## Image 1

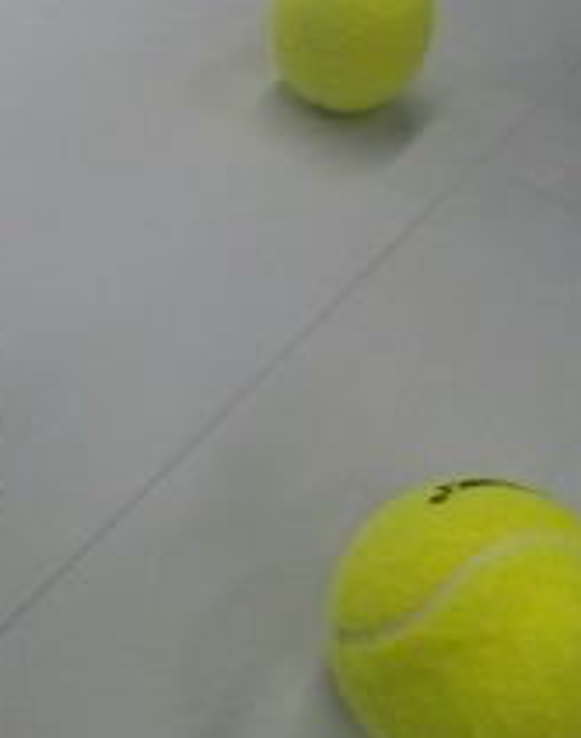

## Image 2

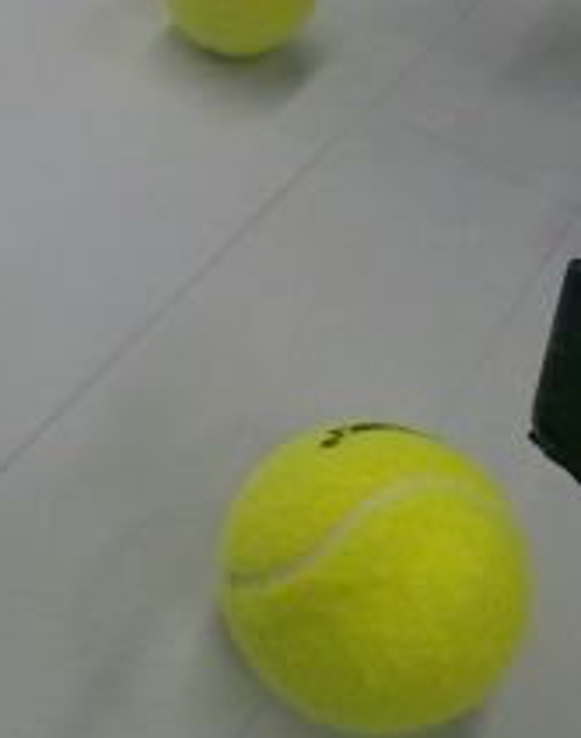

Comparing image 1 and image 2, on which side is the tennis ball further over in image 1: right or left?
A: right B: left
A
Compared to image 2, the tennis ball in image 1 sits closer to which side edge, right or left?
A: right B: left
A
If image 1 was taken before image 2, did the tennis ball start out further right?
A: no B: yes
B
